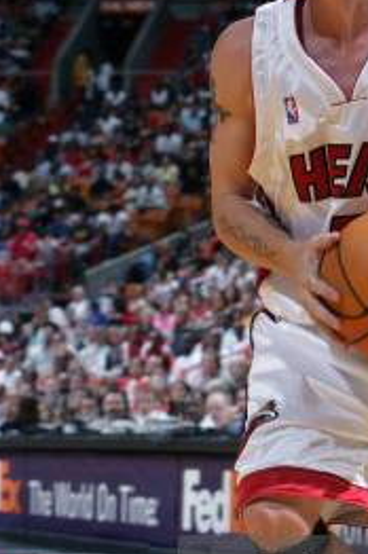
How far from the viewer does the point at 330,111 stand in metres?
3.45

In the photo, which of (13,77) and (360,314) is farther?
(13,77)

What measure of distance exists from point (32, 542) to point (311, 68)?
376 inches

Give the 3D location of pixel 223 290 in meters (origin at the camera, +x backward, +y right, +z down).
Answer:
(-15.99, 0.36, 0.13)

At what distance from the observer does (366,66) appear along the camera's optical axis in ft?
11.3

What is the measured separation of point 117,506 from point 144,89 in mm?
17011

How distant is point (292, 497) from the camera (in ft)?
10.8

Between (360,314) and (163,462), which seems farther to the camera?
(163,462)

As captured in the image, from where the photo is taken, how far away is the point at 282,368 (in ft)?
11.4

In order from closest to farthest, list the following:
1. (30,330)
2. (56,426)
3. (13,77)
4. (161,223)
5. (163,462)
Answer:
(163,462) → (56,426) → (30,330) → (161,223) → (13,77)

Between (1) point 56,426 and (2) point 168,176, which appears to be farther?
(2) point 168,176

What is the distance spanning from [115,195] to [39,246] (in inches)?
85.2

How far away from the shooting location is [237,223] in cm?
351

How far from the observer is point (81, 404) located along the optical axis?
1410cm

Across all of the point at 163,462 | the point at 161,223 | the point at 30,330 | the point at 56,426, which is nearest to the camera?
the point at 163,462

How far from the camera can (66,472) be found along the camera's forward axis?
484 inches

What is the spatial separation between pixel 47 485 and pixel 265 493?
9.38 m

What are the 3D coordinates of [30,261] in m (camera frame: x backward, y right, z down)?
(-21.31, -1.86, -0.19)

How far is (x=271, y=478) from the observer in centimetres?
333

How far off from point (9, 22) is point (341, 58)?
26.7 metres

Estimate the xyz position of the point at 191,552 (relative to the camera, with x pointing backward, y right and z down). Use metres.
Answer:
(-10.45, 0.04, 1.67)

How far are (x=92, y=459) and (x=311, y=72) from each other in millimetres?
8608

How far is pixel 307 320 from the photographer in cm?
349
